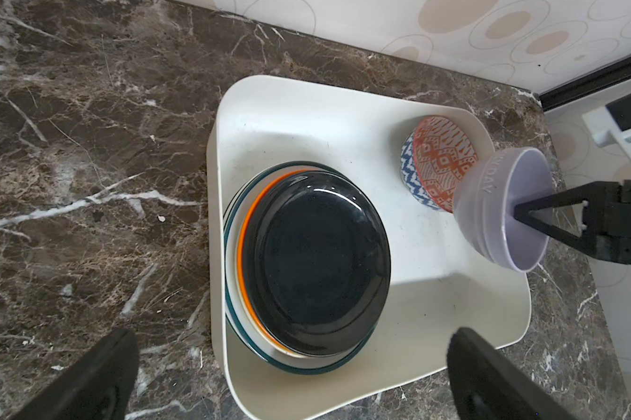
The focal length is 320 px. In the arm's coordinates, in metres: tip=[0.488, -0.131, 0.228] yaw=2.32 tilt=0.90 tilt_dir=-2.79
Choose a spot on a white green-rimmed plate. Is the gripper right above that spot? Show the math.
White green-rimmed plate: at (235, 314)
Going straight down, the gripper lands at: (181, 310)
Error right in the picture ≈ 0.036 m
Error up in the picture ≈ -0.002 m
Picture right, in the arm's axes = (cos(yaw), sin(yaw)) = (cos(2.32), sin(2.32)) = (-0.681, 0.732)
Picture up, in the arm's axes = (-sin(yaw), cos(yaw)) = (-0.732, -0.681)
Move = error right × picture right + error up × picture up = 0.036 × (-0.681, 0.732) + (-0.002) × (-0.732, -0.681) = (-0.023, 0.028) m
Target = tip + move = (0.488, -0.131) + (-0.023, 0.028) = (0.465, -0.103) m
Length of the move = √((-0.023)² + 0.028²) = 0.036 m
Lined up (within 0.02 m)? 0.036 ≥ 0.02, so no
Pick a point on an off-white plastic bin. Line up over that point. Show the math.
Off-white plastic bin: at (382, 384)
Going straight down, the gripper lands at: (181, 310)
Error right in the picture ≈ 0.156 m
Error up in the picture ≈ -0.055 m
Picture right, in the arm's axes = (cos(yaw), sin(yaw)) = (cos(2.32), sin(2.32)) = (-0.681, 0.732)
Picture up, in the arm's axes = (-sin(yaw), cos(yaw)) = (-0.732, -0.681)
Move = error right × picture right + error up × picture up = 0.156 × (-0.681, 0.732) + (-0.055) × (-0.732, -0.681) = (-0.066, 0.152) m
Target = tip + move = (0.488, -0.131) + (-0.066, 0.152) = (0.422, 0.021) m
Length of the move = √((-0.066)² + 0.152²) = 0.166 m
Already lined up (within 0.02 m)? 0.166 ≥ 0.02, so no
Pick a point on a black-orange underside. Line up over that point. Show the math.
Black-orange underside: at (316, 262)
Going straight down, the gripper lands at: (181, 310)
Error right in the picture ≈ 0.110 m
Error up in the picture ≈ 0.038 m
Picture right, in the arm's axes = (cos(yaw), sin(yaw)) = (cos(2.32), sin(2.32)) = (-0.681, 0.732)
Picture up, in the arm's axes = (-sin(yaw), cos(yaw)) = (-0.732, -0.681)
Move = error right × picture right + error up × picture up = 0.110 × (-0.681, 0.732) + 0.038 × (-0.732, -0.681) = (-0.103, 0.055) m
Target = tip + move = (0.488, -0.131) + (-0.103, 0.055) = (0.385, -0.076) m
Length of the move = √((-0.103)² + 0.055²) = 0.117 m
Already lined up (within 0.02 m)? 0.117 ≥ 0.02, so no
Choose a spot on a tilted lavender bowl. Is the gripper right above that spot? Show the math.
Tilted lavender bowl: at (494, 222)
Going straight down, the gripper lands at: (181, 310)
Error right in the picture ≈ 0.252 m
Error up in the picture ≈ 0.069 m
Picture right, in the arm's axes = (cos(yaw), sin(yaw)) = (cos(2.32), sin(2.32)) = (-0.681, 0.732)
Picture up, in the arm's axes = (-sin(yaw), cos(yaw)) = (-0.732, -0.681)
Move = error right × picture right + error up × picture up = 0.252 × (-0.681, 0.732) + 0.069 × (-0.732, -0.681) = (-0.222, 0.137) m
Target = tip + move = (0.488, -0.131) + (-0.222, 0.137) = (0.266, 0.006) m
Length of the move = √((-0.222)² + 0.137²) = 0.261 m
Lined up (within 0.02 m)? 0.261 ≥ 0.02, so no
